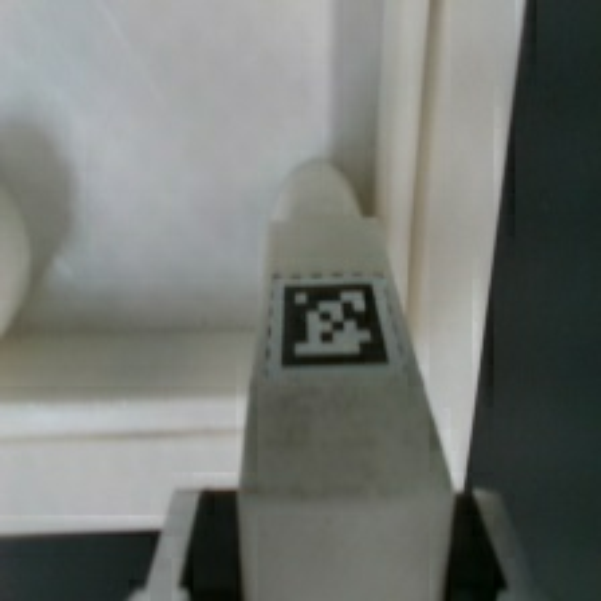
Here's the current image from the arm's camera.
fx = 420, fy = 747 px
Let me check the distance from the spot at pixel 22,87 to the spot at pixel 170,87. Report lengths in inches. A rough figure will do. Use a full sentence.
Answer:
Between the spot at pixel 22,87 and the spot at pixel 170,87, the distance is 2 inches.
How far is it from the spot at pixel 114,355 over to the spot at pixel 122,132, in inches? A rough figure will do. Use a full sentence.
Answer:
The Euclidean distance from the spot at pixel 114,355 to the spot at pixel 122,132 measures 2 inches.
Is the spot at pixel 22,87 less than 2 inches out from the lens?
Answer:
No.
The spot at pixel 108,336 — depth, in inches? A rough figure will do. Use a full sentence.
Answer:
From where the picture was taken, the spot at pixel 108,336 is about 6 inches away.
What's the range from the camera to the spot at pixel 119,285, in inches? A rough figure will do. Use a full sentence.
Answer:
The camera depth at the spot at pixel 119,285 is 6 inches.
